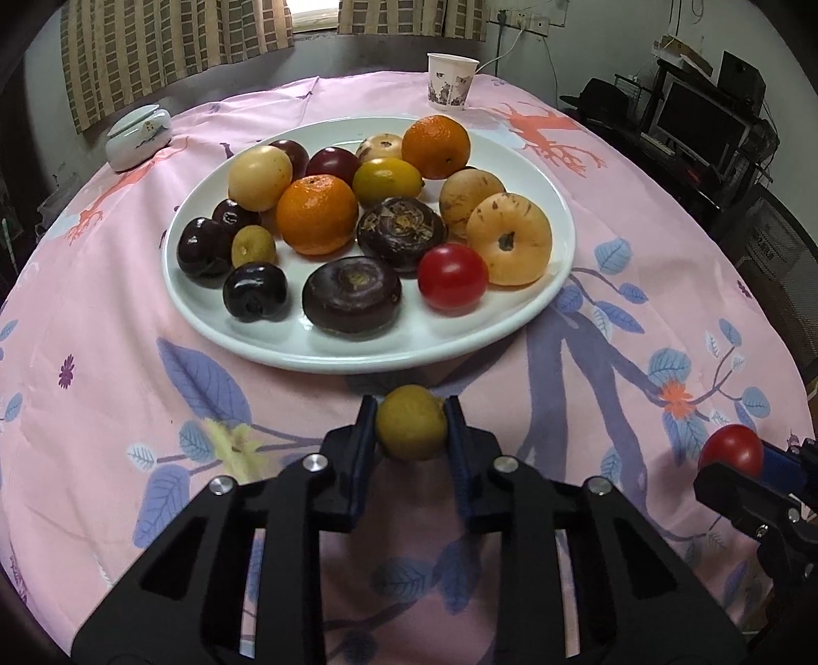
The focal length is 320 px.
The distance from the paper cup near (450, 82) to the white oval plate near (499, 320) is 15 in.
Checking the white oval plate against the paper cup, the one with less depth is the white oval plate.
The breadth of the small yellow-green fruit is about 1 in.
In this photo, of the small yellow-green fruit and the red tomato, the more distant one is the red tomato.
